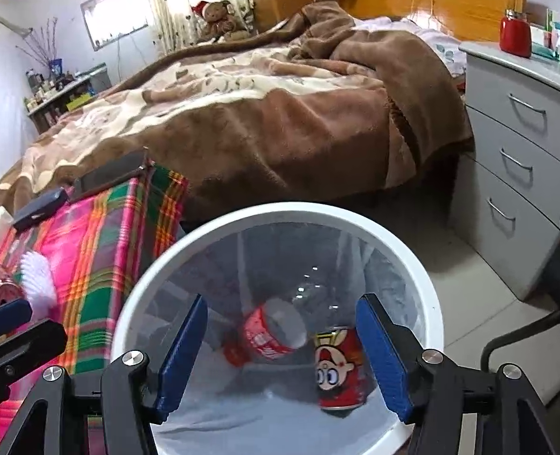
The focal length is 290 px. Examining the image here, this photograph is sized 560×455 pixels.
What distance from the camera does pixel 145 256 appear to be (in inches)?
13.03

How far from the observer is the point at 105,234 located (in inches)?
12.27

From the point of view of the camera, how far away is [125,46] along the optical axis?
200.0 centimetres

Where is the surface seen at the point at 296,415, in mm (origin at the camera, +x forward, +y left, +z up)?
(248, -17, -187)

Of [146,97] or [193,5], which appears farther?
[193,5]

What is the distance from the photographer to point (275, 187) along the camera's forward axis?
0.616m

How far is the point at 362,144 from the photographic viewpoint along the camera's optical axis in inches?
24.18

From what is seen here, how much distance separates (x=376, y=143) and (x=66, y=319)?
0.646 meters

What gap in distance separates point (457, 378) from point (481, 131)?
0.723m

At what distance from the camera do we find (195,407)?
0.211 m

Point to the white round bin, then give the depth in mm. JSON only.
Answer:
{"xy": [421, 292], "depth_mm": 173}

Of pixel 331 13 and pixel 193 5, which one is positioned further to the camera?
pixel 193 5

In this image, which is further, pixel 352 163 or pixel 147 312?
pixel 352 163

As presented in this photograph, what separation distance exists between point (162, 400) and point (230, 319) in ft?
0.869

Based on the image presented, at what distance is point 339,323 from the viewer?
0.914 feet

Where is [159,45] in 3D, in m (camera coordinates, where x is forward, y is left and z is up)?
(2.047, 1.046, 1.587)

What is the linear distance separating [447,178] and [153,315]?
841 millimetres

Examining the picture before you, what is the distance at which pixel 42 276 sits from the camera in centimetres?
24.4

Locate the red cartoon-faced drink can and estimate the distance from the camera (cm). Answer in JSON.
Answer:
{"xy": [339, 375], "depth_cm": 25.4}
